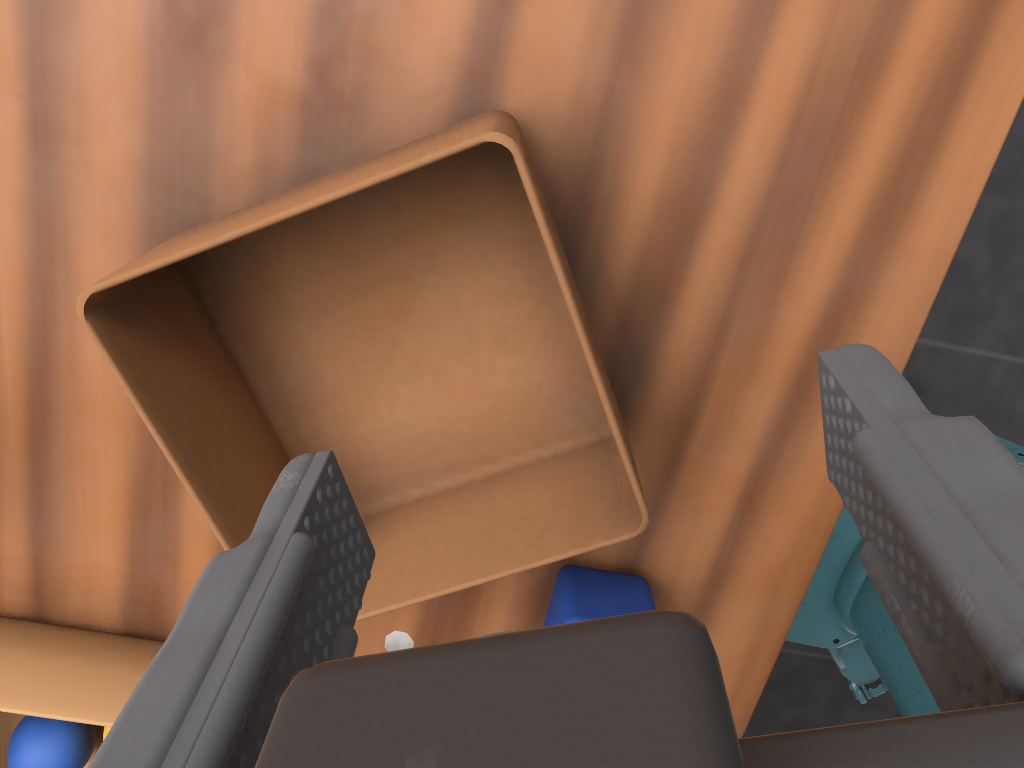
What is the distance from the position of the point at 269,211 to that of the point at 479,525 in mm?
159

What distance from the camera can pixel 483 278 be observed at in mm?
343

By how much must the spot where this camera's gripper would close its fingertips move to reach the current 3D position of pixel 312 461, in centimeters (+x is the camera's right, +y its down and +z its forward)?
(-5.3, 0.0, -0.2)

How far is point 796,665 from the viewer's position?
1400 millimetres

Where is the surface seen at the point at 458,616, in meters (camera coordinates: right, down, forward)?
(-0.029, 0.126, 0.423)

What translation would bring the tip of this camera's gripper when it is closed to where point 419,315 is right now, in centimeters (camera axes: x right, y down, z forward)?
(-5.5, -4.6, 19.3)

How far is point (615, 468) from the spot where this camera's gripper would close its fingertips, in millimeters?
191

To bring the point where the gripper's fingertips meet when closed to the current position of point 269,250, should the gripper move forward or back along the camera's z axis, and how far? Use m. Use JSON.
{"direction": "forward", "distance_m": 0.181}

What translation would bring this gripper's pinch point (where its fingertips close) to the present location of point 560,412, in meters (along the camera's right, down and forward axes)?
(0.010, -0.002, 0.212)

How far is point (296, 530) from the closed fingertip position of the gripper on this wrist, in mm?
56

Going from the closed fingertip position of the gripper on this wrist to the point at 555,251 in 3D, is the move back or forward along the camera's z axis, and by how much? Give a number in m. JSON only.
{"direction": "forward", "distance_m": 0.098}

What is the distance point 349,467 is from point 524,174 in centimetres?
19.3

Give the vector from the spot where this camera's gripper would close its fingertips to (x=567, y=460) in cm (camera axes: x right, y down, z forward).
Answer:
(1.3, 2.1, 20.9)

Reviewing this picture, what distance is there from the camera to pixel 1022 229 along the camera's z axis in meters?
1.080

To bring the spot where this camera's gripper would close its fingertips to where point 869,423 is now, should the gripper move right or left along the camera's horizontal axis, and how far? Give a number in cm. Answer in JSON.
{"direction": "right", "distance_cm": 4.2}

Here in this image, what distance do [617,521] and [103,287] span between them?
20.4 cm

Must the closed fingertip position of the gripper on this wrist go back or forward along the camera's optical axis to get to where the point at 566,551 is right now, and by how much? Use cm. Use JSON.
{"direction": "forward", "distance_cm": 14.7}

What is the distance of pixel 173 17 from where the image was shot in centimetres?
30.4

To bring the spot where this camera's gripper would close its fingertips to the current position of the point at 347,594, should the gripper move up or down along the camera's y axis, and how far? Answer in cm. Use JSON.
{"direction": "down", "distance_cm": 2.5}

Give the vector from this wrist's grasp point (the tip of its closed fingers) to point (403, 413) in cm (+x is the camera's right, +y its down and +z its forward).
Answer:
(-6.5, -0.1, 21.3)
